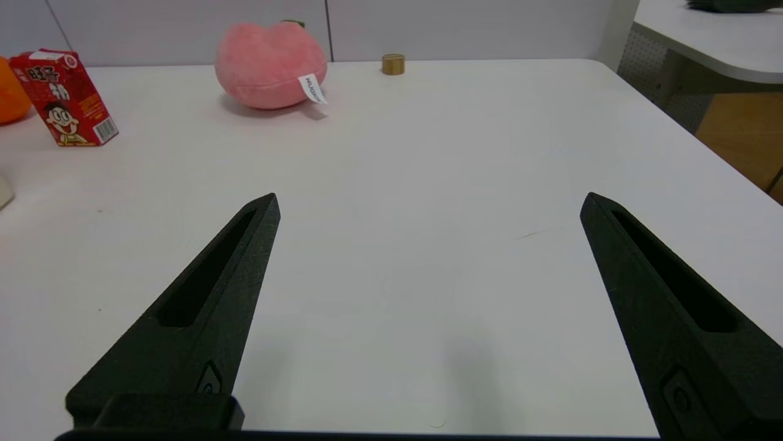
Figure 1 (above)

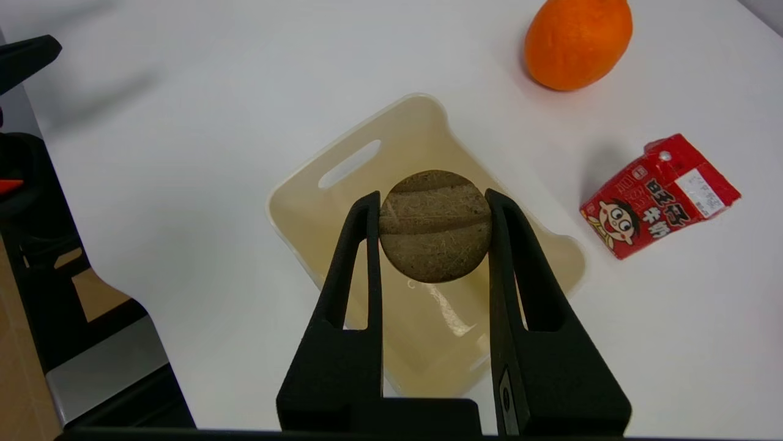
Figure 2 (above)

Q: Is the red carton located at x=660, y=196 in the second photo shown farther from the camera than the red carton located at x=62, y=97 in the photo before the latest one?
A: no
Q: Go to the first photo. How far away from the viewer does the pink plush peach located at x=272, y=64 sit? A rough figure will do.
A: ~408 millimeters
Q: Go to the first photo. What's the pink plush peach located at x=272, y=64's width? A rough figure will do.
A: ~85 millimeters
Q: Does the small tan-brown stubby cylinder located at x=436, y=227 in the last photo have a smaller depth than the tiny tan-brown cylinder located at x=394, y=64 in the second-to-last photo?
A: yes
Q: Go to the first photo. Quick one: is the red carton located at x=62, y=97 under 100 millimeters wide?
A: yes
